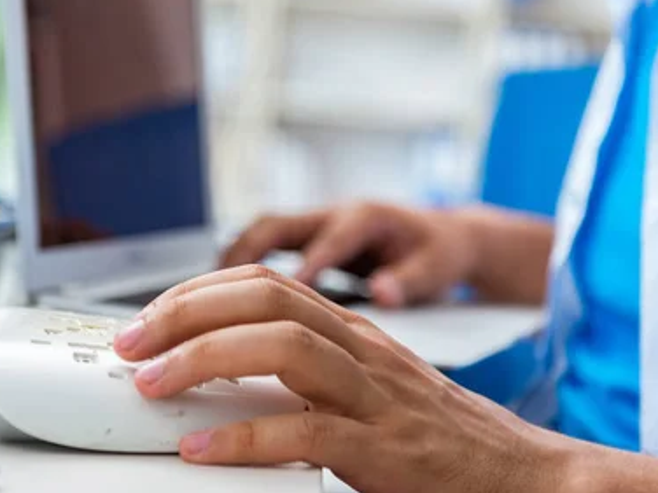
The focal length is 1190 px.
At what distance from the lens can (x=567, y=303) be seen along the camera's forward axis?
1.20 meters

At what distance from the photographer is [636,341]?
1.10 m

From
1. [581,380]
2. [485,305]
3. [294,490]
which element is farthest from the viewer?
[485,305]

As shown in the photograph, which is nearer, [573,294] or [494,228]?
[573,294]

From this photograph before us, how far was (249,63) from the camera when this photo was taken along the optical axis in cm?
410

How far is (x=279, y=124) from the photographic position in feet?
14.1

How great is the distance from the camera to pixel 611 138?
1229 mm

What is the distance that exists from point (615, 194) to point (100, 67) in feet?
1.69

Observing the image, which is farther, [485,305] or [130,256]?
[485,305]

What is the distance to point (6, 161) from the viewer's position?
419 centimetres

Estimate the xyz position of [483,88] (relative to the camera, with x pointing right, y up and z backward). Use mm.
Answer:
(524, 537, -4039)

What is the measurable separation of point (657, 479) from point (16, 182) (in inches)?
22.0

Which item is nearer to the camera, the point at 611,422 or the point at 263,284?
the point at 263,284

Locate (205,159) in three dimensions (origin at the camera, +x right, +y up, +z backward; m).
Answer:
(-0.15, 0.11, -1.47)

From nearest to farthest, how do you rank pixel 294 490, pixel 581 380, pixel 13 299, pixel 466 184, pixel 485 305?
pixel 294 490 < pixel 13 299 < pixel 581 380 < pixel 485 305 < pixel 466 184

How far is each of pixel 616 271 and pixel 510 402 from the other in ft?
0.55

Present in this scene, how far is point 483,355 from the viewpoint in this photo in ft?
3.30

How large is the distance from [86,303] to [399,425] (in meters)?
0.48

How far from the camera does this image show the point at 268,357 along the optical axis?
22.0 inches

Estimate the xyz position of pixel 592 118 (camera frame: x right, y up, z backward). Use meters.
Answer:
(0.29, 0.14, -1.33)

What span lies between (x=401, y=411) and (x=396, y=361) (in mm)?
33

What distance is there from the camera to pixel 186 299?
579 mm

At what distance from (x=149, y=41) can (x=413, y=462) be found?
79 centimetres
